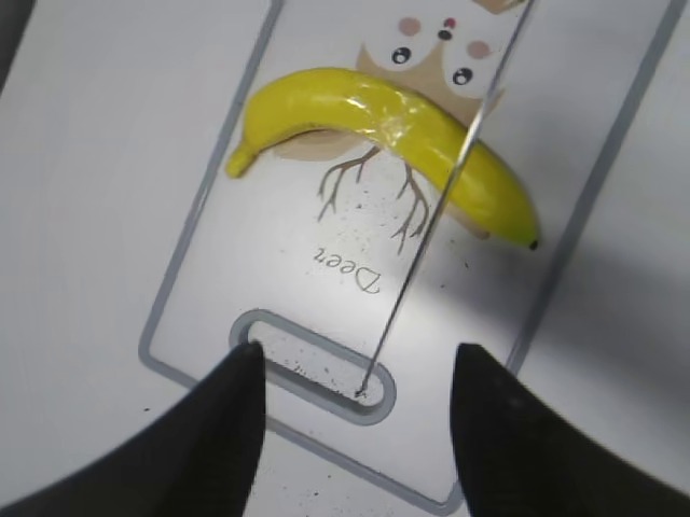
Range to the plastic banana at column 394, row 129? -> I'd estimate 28.2 centimeters.
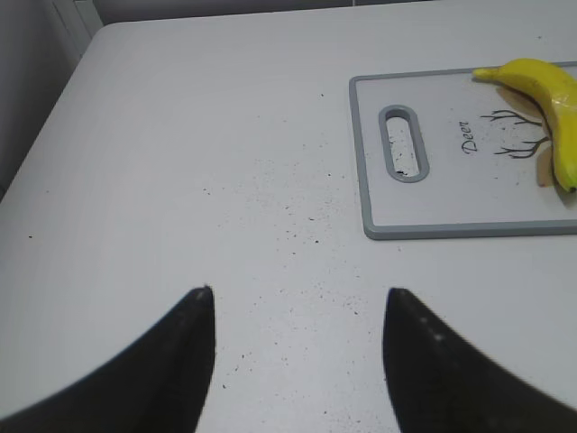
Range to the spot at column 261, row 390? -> I'd estimate 31.9 centimeters.
